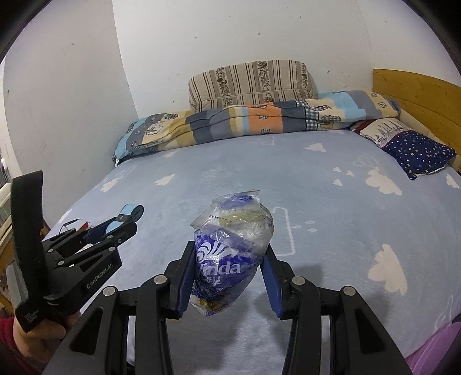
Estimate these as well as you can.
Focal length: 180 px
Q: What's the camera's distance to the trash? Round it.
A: 4 inches.
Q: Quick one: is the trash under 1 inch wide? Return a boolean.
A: False
